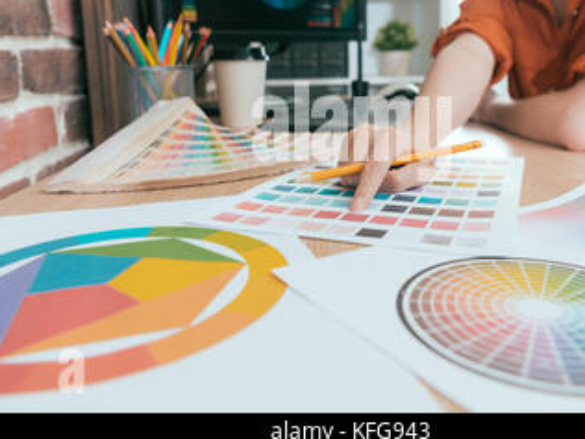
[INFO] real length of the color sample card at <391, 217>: 269mm.
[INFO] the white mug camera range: 982mm.
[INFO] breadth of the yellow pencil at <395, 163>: 7mm.
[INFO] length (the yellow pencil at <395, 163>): 155mm.
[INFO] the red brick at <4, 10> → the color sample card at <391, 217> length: 493mm.
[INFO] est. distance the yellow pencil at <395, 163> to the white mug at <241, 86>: 466mm.
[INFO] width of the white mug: 74mm.
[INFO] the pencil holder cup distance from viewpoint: 852mm.
